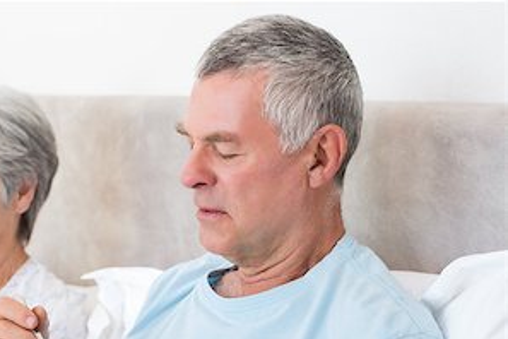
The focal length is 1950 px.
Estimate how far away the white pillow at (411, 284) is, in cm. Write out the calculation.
Endpoints: (390, 271), (438, 276)
True size: about 5.5 cm
Size in pixels = sqrt((438 - 390)^2 + (276 - 271)^2) = 48 px
Depth = focal length * true size / size in pixels = 1950 * 5.5 / 48 = 223.4 cm
